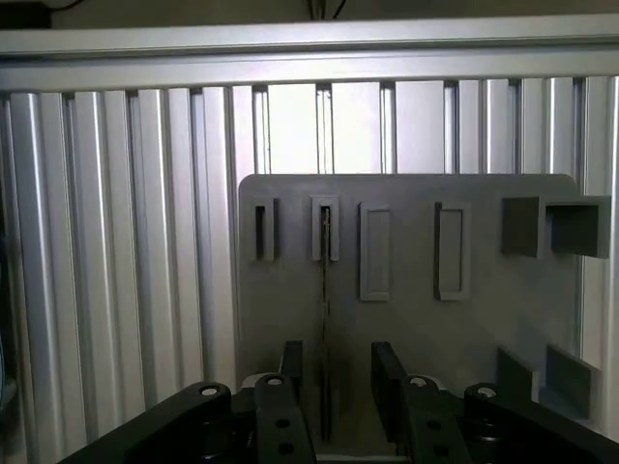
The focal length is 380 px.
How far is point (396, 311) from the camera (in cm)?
23.4
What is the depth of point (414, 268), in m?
0.23
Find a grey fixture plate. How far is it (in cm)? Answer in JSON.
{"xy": [446, 314], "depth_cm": 23.5}
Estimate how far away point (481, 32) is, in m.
0.23
